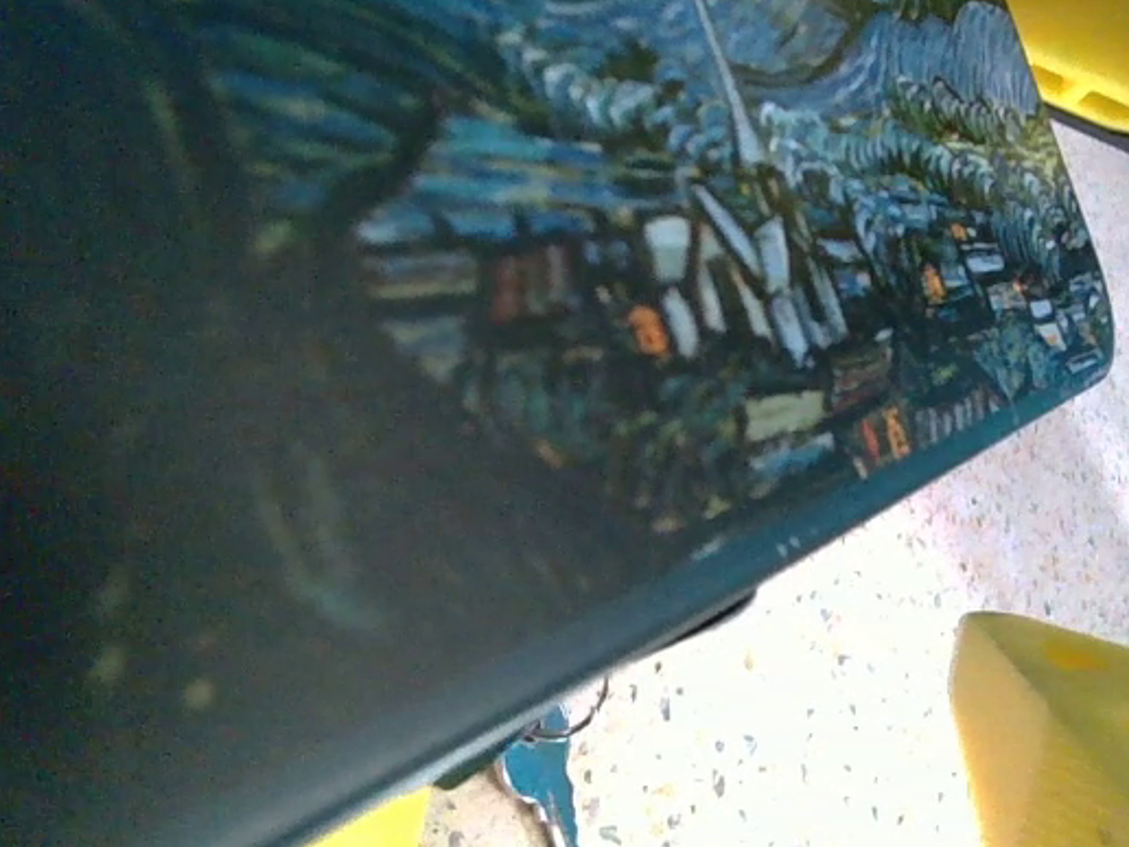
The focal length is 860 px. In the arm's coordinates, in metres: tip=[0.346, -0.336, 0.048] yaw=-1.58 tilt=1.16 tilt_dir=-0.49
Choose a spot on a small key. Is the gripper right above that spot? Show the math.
Small key: at (539, 786)
Where the gripper would land: (506, 677)
Error right in the picture ≈ 0.007 m
Error up in the picture ≈ -0.013 m
Picture right, in the arm's axes = (cos(yaw), sin(yaw)) = (cos(-1.58), sin(-1.58)) = (-0.009, -1.000)
Picture up, in the arm's axes = (-sin(yaw), cos(yaw)) = (1.000, -0.009)
Move = error right × picture right + error up × picture up = 0.007 × (-0.009, -1.000) + (-0.013) × (1.000, -0.009) = (-0.013, -0.007) m
Goal = tip + move = (0.346, -0.336) + (-0.013, -0.007) = (0.333, -0.343) m
Distance to move = √((-0.013)² + (-0.007)²) = 0.015 m
Lined up (within 0.02 m)? 0.015 < 0.02, so yes
